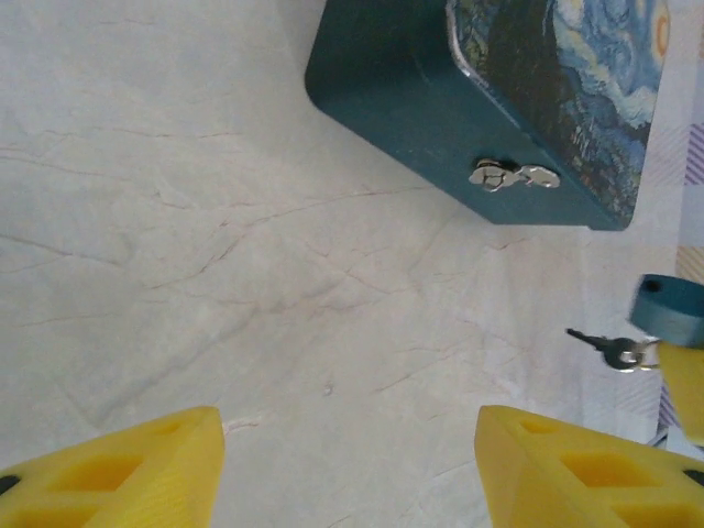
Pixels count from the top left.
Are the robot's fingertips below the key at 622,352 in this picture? yes
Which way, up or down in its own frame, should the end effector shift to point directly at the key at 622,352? down
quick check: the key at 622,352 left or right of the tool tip right
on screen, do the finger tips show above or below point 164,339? below
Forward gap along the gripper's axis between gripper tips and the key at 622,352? ~6.8 cm
